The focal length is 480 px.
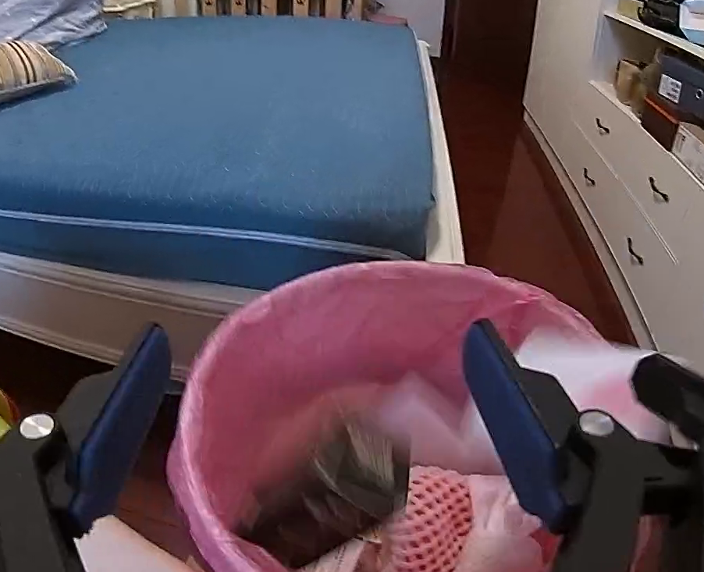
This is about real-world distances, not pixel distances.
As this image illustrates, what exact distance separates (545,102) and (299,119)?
1714 millimetres

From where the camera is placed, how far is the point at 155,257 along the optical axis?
705mm

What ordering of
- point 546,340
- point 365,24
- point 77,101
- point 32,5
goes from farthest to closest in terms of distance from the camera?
point 365,24, point 32,5, point 77,101, point 546,340

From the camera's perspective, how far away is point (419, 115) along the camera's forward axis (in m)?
0.967

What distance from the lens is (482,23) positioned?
3.024 metres

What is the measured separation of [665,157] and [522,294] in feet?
3.713

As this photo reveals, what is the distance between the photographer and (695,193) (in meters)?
0.936

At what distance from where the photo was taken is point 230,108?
895mm

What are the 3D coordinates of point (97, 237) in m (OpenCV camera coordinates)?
(-0.407, -0.066, 0.693)

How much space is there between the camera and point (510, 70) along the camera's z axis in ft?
10.523

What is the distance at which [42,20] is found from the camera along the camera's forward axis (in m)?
1.286

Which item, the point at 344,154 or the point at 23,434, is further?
the point at 344,154

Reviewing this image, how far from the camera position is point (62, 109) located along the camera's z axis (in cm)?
87.5

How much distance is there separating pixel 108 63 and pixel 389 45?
36.79 inches

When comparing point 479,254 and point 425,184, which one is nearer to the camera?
point 425,184

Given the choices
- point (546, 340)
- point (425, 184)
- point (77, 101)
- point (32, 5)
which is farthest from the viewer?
point (32, 5)

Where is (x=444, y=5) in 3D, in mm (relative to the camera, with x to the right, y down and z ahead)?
(755, -2123, 3214)

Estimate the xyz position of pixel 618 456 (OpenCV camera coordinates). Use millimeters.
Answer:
(46, 32, 72)

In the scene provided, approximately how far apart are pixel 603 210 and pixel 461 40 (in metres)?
2.260

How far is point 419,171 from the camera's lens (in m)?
0.759

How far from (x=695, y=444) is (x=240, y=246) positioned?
0.632m

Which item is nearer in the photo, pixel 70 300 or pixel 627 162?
pixel 70 300

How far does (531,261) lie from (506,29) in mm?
2342
